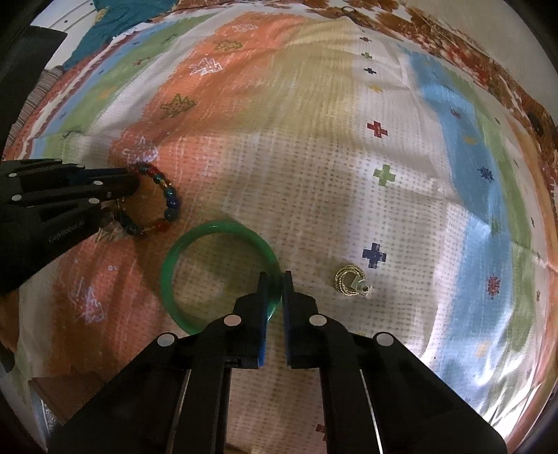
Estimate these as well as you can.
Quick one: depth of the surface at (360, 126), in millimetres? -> Approximately 157 millimetres.
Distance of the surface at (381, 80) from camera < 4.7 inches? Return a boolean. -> False
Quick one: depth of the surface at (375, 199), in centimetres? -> Approximately 13.4 centimetres.
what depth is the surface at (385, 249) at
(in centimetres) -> Approximately 12.5 centimetres.
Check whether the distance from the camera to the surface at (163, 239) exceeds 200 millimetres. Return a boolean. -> False
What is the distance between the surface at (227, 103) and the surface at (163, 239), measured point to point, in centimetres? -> Approximately 12.7 centimetres.
